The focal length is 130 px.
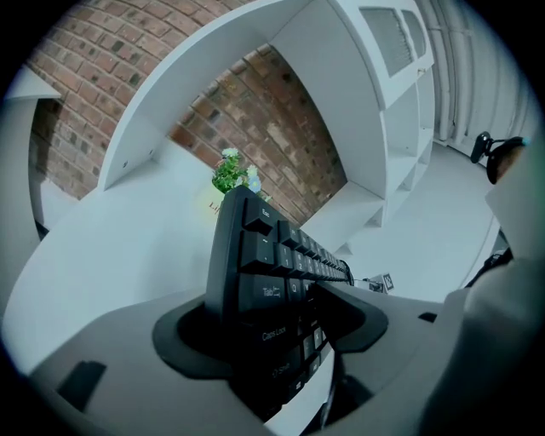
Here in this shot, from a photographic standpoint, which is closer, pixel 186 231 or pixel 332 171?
pixel 186 231

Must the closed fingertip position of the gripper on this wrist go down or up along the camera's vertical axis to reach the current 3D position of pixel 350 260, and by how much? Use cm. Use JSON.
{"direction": "down", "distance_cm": 20.5}

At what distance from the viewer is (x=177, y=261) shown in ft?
0.57

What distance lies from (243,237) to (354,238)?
0.83 m

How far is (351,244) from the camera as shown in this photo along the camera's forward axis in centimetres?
71.5

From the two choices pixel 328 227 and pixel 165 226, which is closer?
pixel 165 226

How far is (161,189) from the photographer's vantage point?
240mm

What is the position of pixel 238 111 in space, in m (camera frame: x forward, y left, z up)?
(0.353, 0.113, 0.355)

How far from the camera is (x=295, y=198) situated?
0.68 meters

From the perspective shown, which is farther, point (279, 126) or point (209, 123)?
point (279, 126)

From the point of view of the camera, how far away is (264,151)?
0.47 meters

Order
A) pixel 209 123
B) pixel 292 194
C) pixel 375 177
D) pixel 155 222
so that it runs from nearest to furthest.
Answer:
1. pixel 155 222
2. pixel 209 123
3. pixel 375 177
4. pixel 292 194

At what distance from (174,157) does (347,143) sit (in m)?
0.59

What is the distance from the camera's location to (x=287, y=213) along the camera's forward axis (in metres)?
0.72

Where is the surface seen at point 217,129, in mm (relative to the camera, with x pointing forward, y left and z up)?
(364, 185, 296)

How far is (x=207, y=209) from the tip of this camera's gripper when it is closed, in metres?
0.26

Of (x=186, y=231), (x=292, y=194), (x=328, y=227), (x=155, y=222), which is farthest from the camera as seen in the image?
(x=292, y=194)

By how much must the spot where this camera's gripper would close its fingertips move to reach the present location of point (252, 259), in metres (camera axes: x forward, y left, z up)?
(-0.029, 0.021, 0.026)

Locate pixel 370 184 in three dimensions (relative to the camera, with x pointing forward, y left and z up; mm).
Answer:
(480, -438, 148)

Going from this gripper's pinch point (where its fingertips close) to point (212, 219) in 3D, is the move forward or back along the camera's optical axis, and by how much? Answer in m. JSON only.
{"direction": "forward", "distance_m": 0.205}

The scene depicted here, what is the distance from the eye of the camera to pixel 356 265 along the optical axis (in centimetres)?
66.4

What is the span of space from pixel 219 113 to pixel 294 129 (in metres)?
0.29

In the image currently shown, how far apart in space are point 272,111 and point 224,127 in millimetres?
184

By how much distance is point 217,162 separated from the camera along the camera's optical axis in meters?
0.43

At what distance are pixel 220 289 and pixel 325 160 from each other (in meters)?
0.70

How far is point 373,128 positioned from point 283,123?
31.3 centimetres

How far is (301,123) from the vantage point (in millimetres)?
446
